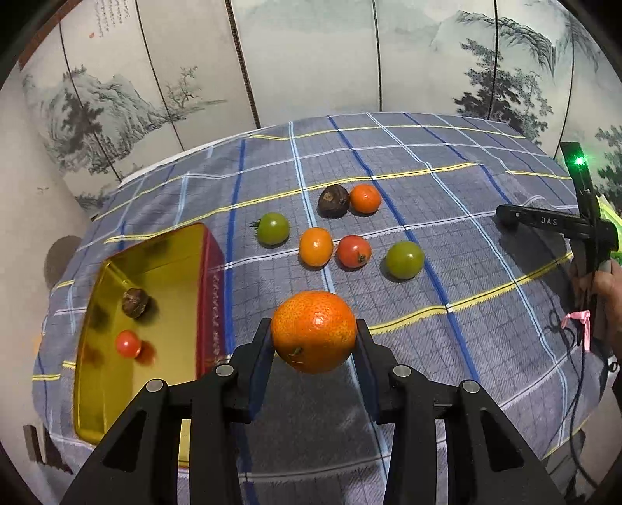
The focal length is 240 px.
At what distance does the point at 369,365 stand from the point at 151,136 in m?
1.36

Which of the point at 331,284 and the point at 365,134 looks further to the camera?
the point at 365,134

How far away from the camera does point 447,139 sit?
16.09 inches

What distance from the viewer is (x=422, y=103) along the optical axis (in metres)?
0.73

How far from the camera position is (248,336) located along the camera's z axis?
0.20 meters

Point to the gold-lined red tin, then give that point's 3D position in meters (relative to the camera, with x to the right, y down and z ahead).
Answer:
[172,310], at (-0.157, 0.054, 0.232)

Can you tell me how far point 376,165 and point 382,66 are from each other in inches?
26.19

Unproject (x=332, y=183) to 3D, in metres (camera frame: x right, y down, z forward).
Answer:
(0.030, -0.114, 0.330)

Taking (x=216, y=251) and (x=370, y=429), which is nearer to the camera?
(x=370, y=429)

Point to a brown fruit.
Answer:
[333, 200]

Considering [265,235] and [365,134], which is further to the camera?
[365,134]

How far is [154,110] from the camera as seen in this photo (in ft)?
2.62

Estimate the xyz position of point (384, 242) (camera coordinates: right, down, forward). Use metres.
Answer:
(0.079, -0.021, 0.250)

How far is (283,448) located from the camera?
14.0 centimetres

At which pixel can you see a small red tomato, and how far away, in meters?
(127, 343), 0.183 meters

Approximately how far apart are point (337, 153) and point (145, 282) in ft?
1.21

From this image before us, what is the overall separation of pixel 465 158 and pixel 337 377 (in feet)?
1.43

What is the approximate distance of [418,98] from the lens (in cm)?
71.4

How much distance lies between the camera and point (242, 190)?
35.2 centimetres

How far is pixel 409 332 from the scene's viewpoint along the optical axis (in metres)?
0.18

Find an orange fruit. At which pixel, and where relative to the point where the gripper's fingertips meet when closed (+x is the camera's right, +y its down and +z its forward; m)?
[316,246], offset (0.005, -0.050, 0.093)

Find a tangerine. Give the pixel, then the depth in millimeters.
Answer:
[364, 198], 263 millimeters
